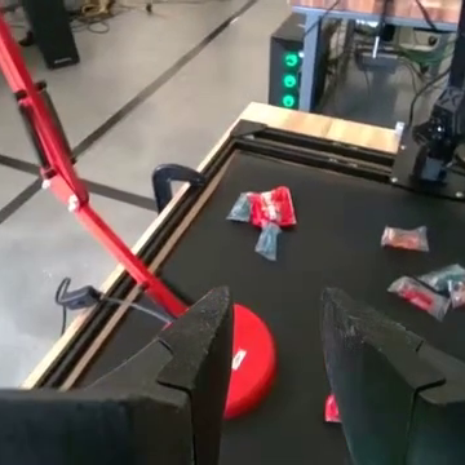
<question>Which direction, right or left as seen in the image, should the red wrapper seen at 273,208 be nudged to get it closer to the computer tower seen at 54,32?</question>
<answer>left</answer>
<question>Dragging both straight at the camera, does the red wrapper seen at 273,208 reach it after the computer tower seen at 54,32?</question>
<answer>no</answer>
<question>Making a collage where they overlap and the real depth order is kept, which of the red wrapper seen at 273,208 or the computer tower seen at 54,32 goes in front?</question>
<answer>the red wrapper</answer>
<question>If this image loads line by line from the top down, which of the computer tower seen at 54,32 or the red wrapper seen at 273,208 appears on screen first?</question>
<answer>the computer tower</answer>
